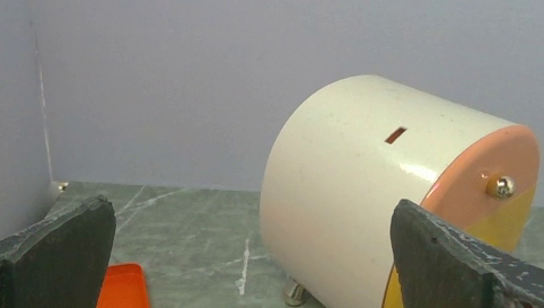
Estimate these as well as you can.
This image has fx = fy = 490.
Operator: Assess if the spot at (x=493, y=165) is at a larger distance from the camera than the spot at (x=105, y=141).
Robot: No.
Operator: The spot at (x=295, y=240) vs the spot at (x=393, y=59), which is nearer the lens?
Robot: The spot at (x=295, y=240).
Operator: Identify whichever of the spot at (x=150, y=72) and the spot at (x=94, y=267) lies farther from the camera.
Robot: The spot at (x=150, y=72).
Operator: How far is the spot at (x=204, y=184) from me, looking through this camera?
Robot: About 30.2 inches.
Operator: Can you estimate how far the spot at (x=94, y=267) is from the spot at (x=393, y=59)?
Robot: About 24.1 inches.
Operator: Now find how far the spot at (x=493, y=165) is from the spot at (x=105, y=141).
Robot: About 21.8 inches.
